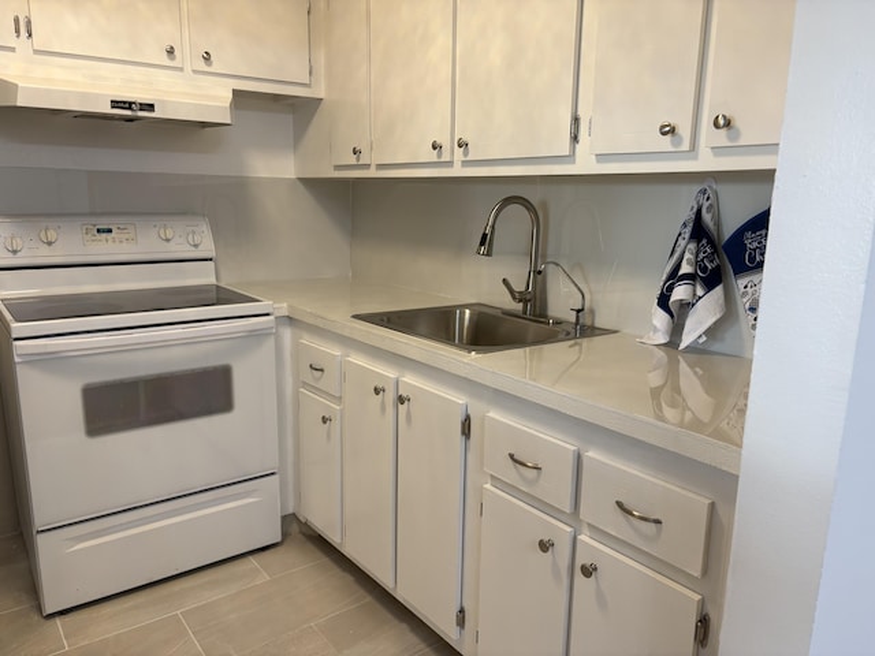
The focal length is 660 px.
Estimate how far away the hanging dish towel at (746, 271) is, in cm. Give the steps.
Edge pixels: (769, 207), (753, 334)
True size ≈ 29.9 cm
Apparent size = √((769 - 753)² + (334 - 207)²) = 128 px
Depth = focal length · true size / apparent size = 660 · 29.9 / 128 = 154.2 cm
